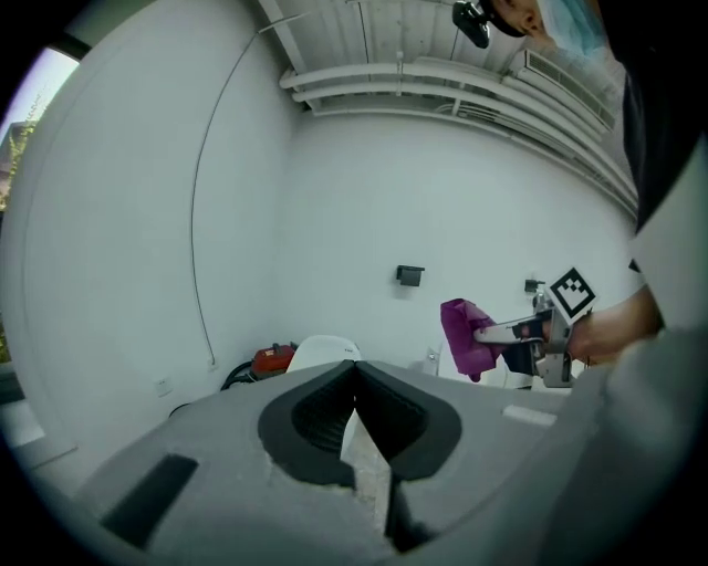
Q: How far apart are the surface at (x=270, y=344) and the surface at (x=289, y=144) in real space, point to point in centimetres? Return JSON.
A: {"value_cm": 187.7}
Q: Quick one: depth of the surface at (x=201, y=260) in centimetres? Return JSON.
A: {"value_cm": 68.9}
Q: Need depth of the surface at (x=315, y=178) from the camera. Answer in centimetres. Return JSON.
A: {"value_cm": 127.8}
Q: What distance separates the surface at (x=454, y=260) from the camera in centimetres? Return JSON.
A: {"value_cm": 112.8}
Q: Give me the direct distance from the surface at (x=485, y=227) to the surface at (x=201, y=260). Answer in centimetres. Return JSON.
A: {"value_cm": 188.9}
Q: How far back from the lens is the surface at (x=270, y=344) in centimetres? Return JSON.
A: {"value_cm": 138.4}
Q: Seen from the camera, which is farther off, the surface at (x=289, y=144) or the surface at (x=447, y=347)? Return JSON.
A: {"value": "surface at (x=289, y=144)"}
